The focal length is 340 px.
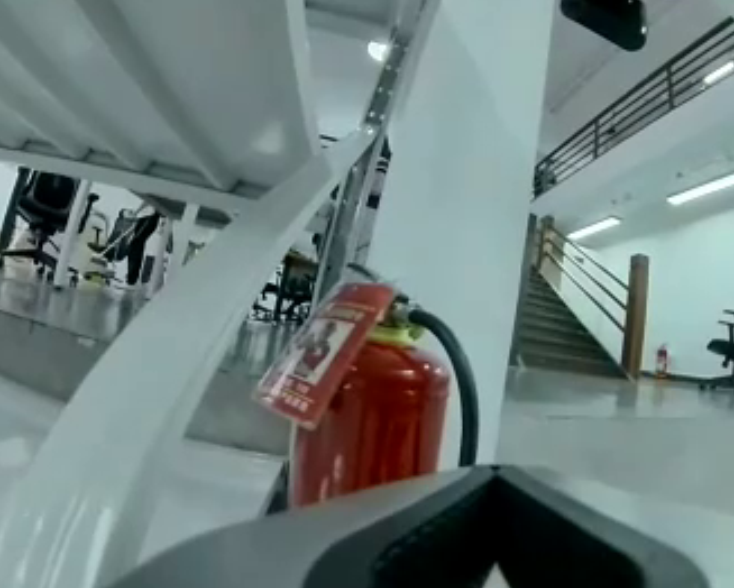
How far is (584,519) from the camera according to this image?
2.29 inches

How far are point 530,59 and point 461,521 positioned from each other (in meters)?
0.645

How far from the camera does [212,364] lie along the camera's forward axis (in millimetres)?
118

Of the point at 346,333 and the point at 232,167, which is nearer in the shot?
the point at 346,333

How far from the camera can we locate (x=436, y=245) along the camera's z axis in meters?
0.430

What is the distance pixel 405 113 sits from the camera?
444 millimetres

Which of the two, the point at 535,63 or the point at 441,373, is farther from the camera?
the point at 535,63

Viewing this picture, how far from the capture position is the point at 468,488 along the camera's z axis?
0.287 feet

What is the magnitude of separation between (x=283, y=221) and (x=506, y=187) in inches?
14.12

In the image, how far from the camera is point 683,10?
1809 millimetres

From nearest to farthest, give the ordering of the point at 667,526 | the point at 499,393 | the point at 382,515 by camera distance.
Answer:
the point at 667,526
the point at 382,515
the point at 499,393

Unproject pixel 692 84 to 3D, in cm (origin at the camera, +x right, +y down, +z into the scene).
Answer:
(286.2, -214.4, 189.4)

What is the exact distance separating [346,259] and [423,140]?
0.215 metres

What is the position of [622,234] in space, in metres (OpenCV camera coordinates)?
(3.685, -0.945, 3.966)

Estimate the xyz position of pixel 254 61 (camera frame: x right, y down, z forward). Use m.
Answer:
(-0.093, -0.165, 0.233)

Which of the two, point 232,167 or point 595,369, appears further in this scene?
point 595,369

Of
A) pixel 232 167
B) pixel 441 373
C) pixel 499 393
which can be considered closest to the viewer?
pixel 441 373

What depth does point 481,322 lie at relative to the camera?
1.388 ft

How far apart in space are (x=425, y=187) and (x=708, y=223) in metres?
4.443

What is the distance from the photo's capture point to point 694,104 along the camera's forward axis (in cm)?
192.4

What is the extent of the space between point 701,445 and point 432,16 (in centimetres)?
116.9

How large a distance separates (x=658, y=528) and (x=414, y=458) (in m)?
0.220

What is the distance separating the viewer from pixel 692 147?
2146 millimetres
